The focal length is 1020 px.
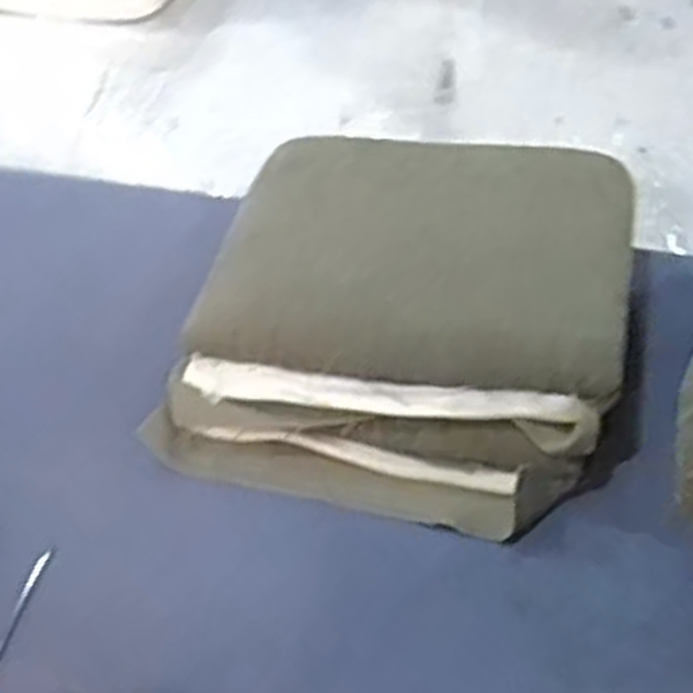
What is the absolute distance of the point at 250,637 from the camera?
93.3 cm

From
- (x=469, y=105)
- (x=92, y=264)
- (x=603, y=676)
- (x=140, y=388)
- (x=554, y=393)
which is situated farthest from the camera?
(x=469, y=105)

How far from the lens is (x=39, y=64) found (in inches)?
87.62

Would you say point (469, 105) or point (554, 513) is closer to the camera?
point (554, 513)

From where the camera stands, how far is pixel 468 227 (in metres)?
1.08

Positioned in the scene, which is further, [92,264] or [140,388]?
[92,264]

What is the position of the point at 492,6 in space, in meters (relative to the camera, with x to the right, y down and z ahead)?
(0.311, -0.723, 2.194)

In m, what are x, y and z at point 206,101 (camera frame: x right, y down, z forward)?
(-0.280, -0.489, 2.060)

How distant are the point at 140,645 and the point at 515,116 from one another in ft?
3.91

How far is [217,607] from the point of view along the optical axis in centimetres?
95.9

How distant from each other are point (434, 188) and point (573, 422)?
1.036ft

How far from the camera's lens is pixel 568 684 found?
876mm

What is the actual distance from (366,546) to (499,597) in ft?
0.46

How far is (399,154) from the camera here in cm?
122.3

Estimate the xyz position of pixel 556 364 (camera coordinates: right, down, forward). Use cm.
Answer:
(20.3, 1.8, 99.6)

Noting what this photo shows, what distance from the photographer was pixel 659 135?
1.73 metres

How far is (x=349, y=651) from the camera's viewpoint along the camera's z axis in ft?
3.01

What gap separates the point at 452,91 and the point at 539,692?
1.30m

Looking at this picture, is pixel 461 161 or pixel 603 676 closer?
pixel 603 676

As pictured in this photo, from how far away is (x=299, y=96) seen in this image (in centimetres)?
199.7

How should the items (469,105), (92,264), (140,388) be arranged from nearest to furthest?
(140,388), (92,264), (469,105)

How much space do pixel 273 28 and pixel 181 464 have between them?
4.503 feet

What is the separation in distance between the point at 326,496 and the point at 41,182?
2.204 ft
